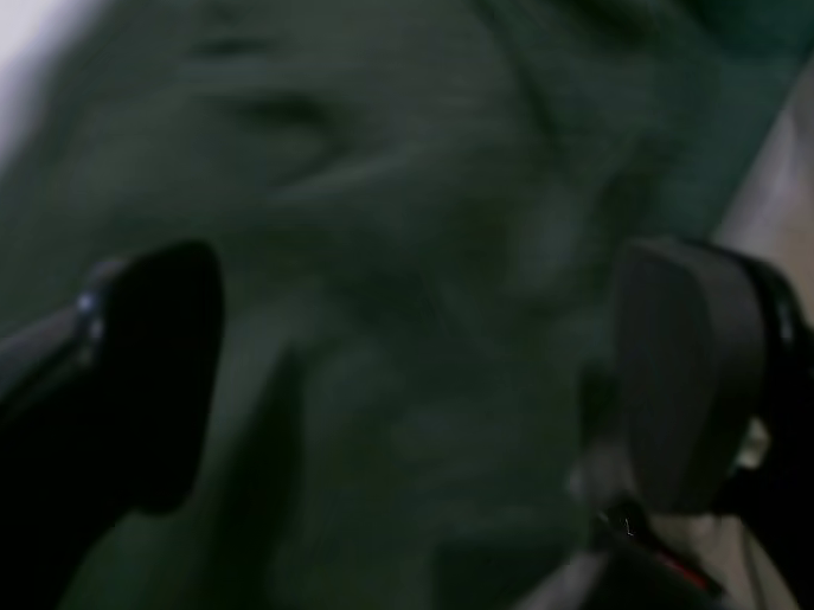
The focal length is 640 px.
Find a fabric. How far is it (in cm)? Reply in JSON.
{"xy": [410, 85], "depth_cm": 16.5}
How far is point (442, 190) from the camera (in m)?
0.163
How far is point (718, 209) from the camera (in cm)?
16.1
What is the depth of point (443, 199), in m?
0.163
